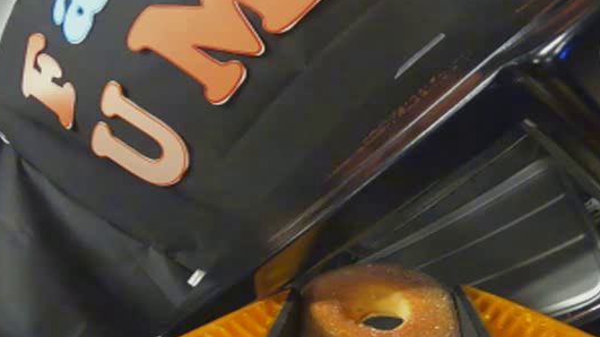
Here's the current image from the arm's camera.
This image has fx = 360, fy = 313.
Which one is more in the foreground, the spot at (303, 102) or the spot at (550, 326)? spot at (550, 326)
Say how much deeper the spot at (327, 248) sits than the spot at (556, 66). Report lengths in cm. 6
Could you estimate how far the spot at (589, 304) is from the camera, in cm? 12
Is the spot at (476, 311) less than 8 cm from the camera? (Y/N) N.
